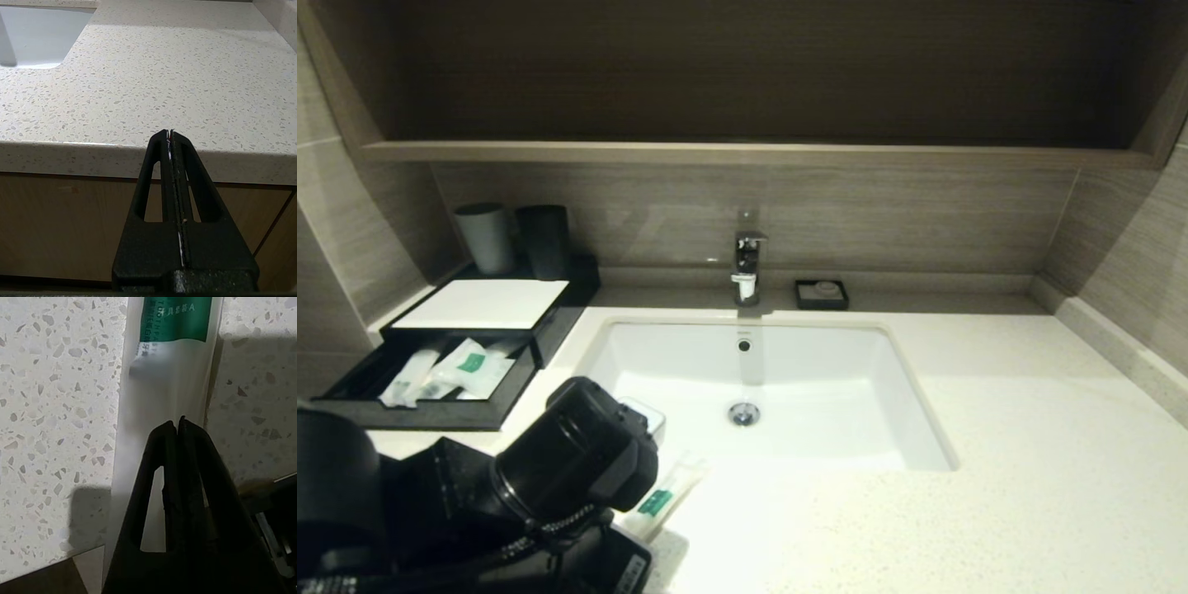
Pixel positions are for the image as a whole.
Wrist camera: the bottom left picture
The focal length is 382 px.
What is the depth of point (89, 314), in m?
0.14
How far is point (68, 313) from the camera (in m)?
0.15
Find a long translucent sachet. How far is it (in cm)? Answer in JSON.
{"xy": [175, 355], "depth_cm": 13.0}
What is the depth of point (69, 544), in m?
0.16
